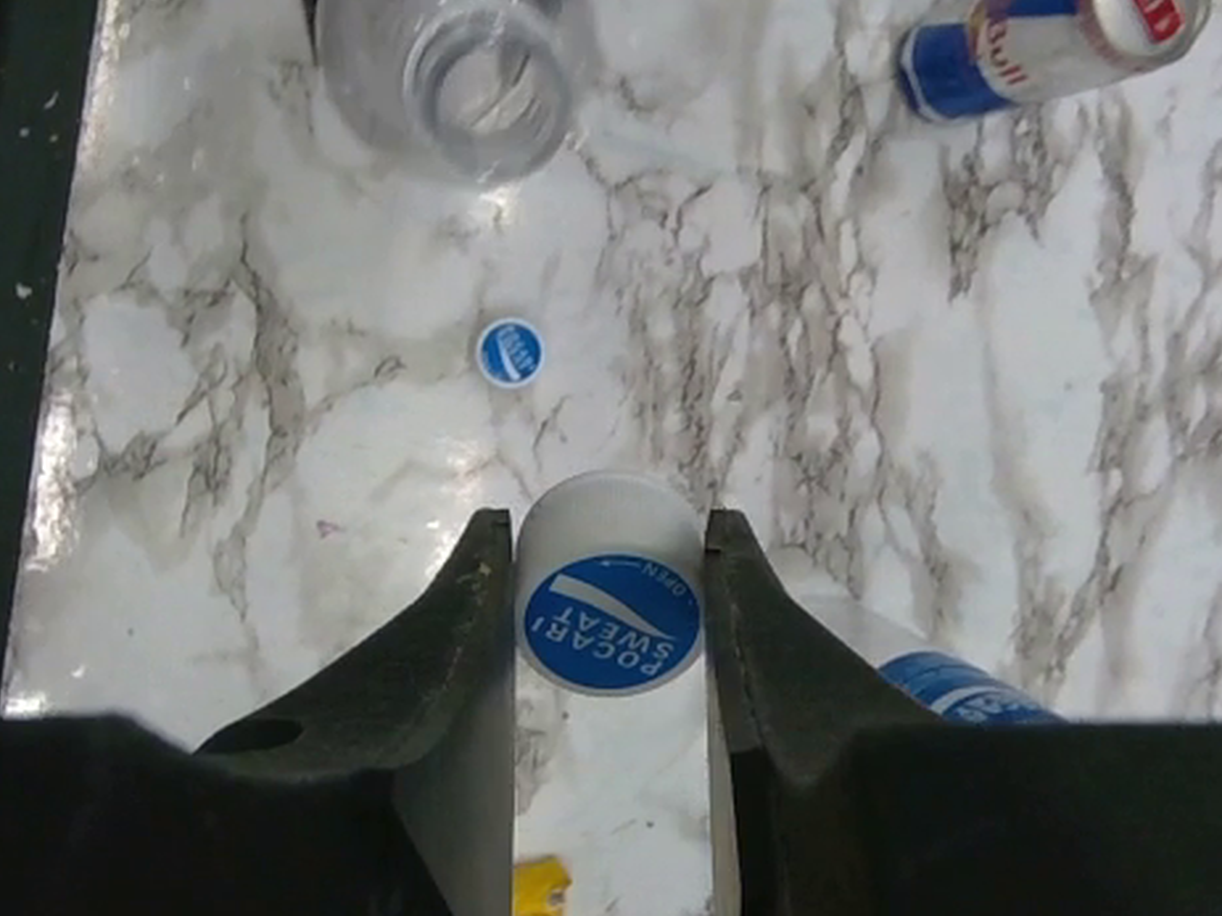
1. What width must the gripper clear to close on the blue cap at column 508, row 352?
1.0in.
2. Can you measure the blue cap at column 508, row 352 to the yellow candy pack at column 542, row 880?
9.1in.
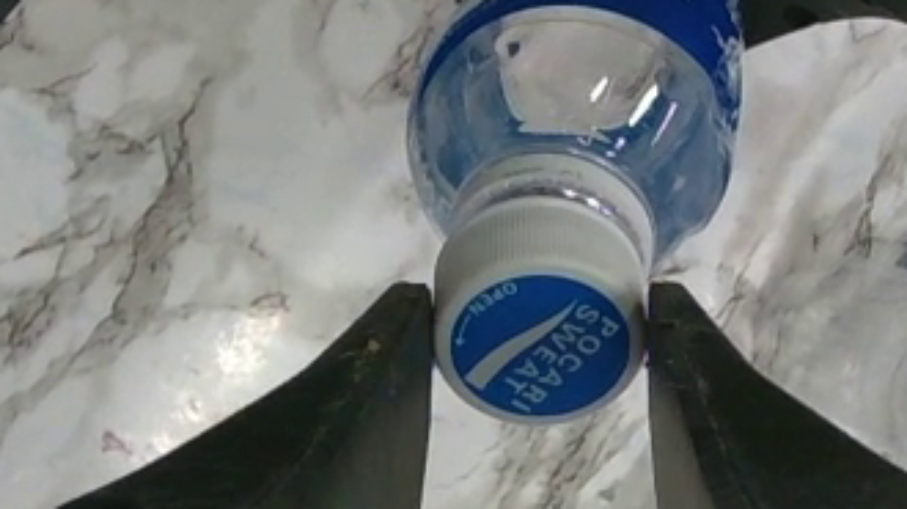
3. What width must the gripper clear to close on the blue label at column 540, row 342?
1.0in.
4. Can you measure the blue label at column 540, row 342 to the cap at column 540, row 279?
0.4in.
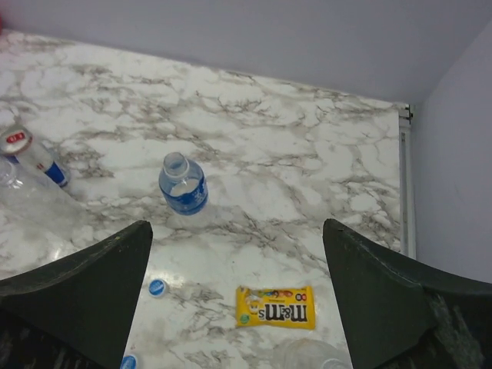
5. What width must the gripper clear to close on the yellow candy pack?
2.1in.
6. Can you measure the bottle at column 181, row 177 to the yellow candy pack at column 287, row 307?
10.5in.
